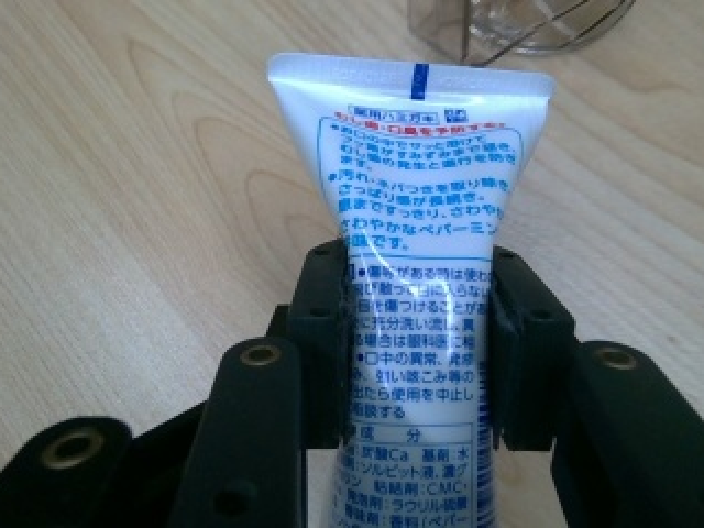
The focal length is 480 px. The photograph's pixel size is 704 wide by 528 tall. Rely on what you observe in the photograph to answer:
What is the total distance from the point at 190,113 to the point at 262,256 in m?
0.06

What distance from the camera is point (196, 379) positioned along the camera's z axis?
147 millimetres

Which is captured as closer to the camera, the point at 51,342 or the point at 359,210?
the point at 359,210

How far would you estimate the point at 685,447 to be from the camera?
52 millimetres

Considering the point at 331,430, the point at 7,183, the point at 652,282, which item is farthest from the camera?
the point at 7,183

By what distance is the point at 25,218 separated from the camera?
6.57 inches

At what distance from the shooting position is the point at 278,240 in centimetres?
15.6

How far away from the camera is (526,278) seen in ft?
0.29

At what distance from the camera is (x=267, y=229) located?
6.21 inches

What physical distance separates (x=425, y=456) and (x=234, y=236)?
10.0 centimetres

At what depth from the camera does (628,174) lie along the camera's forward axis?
15.1 cm

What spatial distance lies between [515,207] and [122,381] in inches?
5.30

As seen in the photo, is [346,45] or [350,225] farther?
[346,45]

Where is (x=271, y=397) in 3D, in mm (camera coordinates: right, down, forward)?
(-10, 17, 63)

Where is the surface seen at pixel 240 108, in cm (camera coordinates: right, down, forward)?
(-3.9, -5.5, 17.1)

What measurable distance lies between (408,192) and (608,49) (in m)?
0.13

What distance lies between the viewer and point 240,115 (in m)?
0.17

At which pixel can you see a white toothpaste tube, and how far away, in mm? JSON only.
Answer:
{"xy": [412, 207], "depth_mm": 90}
